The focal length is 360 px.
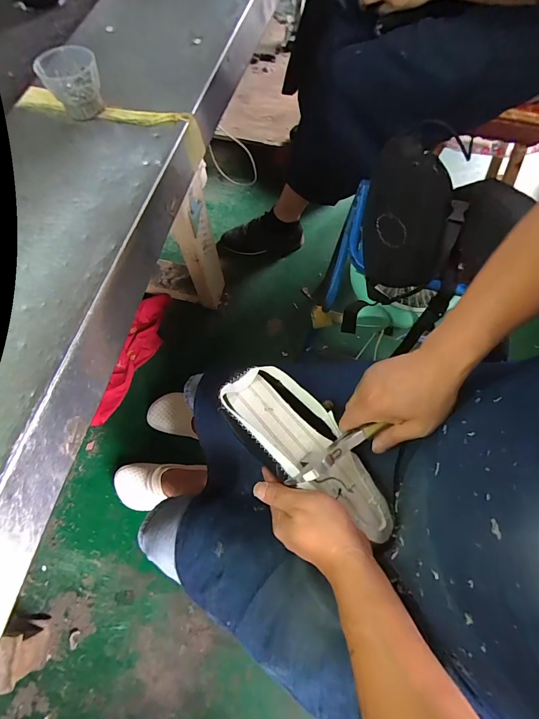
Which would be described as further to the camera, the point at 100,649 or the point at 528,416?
the point at 100,649

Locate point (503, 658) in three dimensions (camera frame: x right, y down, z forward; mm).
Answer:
(155, 198, 235)

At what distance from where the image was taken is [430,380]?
1.102ft

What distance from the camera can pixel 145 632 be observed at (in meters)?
0.825

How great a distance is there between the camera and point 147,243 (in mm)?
378

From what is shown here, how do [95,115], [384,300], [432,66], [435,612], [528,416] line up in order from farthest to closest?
[432,66], [384,300], [95,115], [435,612], [528,416]

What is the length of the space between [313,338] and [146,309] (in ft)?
1.677

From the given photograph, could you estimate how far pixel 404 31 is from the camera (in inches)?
26.97

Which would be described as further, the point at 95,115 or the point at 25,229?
the point at 95,115

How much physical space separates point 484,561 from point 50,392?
358mm

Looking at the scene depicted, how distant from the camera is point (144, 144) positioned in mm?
408

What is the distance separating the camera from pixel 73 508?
938mm

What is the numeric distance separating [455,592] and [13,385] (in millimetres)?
395

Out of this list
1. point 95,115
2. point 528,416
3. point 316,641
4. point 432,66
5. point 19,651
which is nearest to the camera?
point 528,416

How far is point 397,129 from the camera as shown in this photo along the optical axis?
0.804m

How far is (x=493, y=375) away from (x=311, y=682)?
348mm

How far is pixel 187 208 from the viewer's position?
74.6 cm

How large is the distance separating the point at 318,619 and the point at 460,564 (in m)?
0.165

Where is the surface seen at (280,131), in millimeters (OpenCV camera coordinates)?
(39, -807, 1258)

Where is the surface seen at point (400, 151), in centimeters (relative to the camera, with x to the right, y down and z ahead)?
(22.6, -35.8, 61.1)

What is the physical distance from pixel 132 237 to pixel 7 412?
19.6cm

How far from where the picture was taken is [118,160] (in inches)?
15.77

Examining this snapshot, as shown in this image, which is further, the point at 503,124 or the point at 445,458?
the point at 503,124
